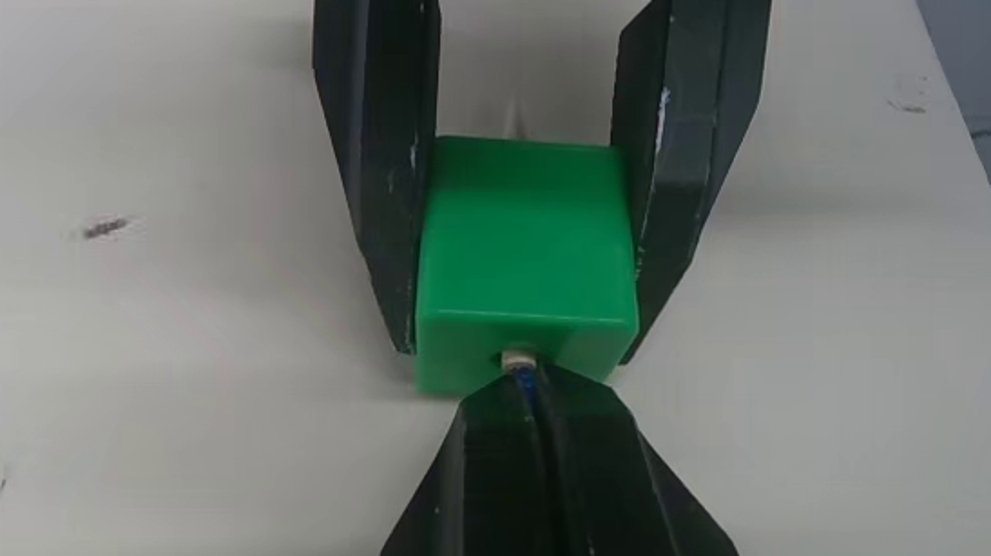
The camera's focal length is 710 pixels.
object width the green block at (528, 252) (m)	0.028
